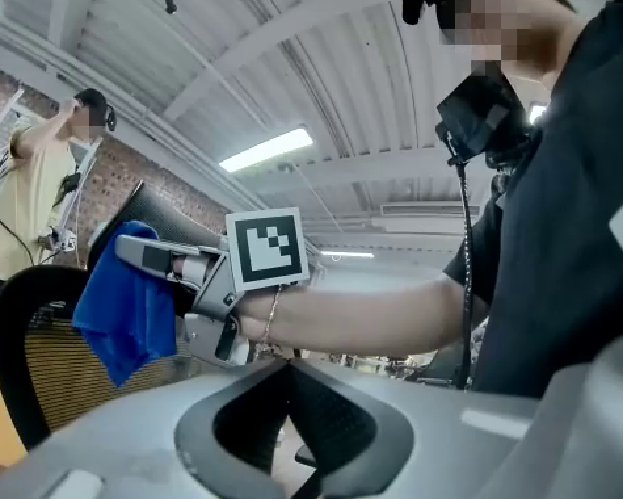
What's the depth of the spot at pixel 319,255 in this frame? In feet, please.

15.9

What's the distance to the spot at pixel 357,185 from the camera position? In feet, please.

9.3

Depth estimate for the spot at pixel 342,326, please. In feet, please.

0.6

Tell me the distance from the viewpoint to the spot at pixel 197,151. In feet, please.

7.2

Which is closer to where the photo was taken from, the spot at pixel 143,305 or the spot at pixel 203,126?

spot at pixel 143,305

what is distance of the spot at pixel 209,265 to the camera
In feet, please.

0.5

